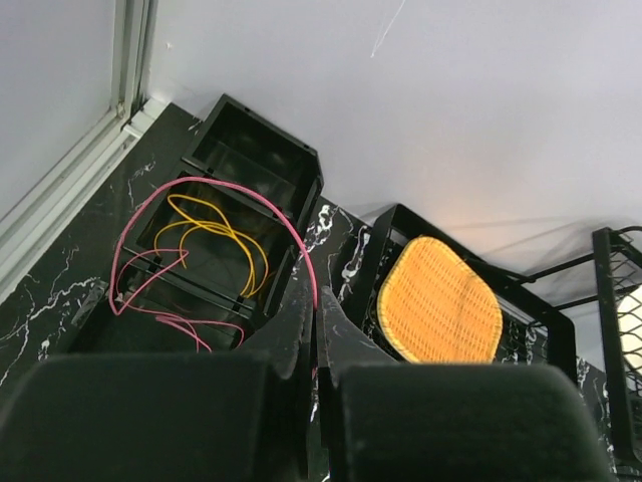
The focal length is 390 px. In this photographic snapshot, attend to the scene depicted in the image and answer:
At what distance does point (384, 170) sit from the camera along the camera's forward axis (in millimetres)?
530

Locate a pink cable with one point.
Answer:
[217, 182]

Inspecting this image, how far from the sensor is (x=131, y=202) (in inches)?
18.29

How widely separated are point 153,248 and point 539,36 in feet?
1.460

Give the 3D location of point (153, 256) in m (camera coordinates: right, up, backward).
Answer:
(-0.162, -0.011, -0.374)

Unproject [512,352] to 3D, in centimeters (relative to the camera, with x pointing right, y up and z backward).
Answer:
(33.1, -18.9, -67.8)

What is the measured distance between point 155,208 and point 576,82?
42.6 cm

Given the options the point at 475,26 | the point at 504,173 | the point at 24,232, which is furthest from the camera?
the point at 504,173

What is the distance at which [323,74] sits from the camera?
0.439 meters

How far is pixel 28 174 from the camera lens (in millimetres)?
428

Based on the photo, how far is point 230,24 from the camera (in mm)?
423

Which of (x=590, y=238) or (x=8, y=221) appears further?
(x=590, y=238)

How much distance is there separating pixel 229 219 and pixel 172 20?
0.234m

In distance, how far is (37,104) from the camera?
0.376 meters

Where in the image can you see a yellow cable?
(215, 226)

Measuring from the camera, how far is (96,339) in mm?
389

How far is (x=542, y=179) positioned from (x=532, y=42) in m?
0.172

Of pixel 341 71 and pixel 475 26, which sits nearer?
pixel 475 26

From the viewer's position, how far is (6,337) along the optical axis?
1.187 ft

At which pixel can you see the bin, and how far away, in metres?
(251,170), 0.559 metres
